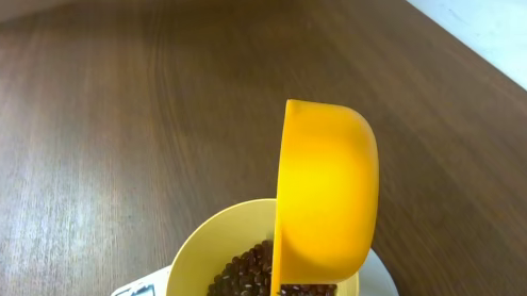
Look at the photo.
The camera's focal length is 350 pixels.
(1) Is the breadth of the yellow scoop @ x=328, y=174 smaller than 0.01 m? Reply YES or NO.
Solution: NO.
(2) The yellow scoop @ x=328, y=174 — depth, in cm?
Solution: ~9.5 cm.
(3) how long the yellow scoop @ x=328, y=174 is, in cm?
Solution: ~5.4 cm.
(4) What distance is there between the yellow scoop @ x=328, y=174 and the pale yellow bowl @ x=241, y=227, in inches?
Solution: ~6.7 in.
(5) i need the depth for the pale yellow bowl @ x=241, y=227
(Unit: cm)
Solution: ~25.6 cm.
